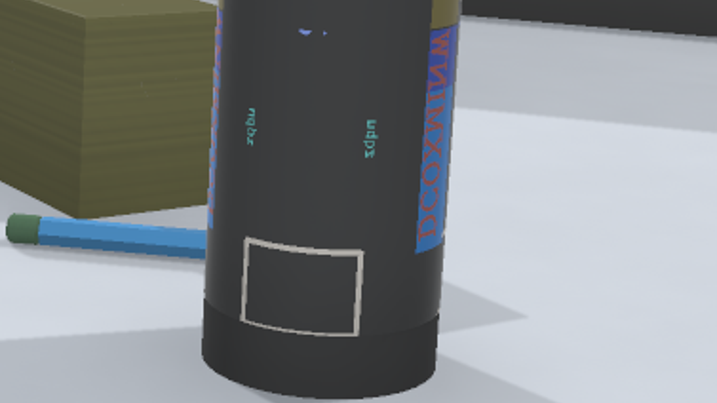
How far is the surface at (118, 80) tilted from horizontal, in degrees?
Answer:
90 deg.
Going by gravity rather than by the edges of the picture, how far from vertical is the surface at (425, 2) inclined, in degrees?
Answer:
0 deg.
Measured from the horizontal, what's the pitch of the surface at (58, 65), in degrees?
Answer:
90 deg.
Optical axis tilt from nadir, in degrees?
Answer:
75 deg.
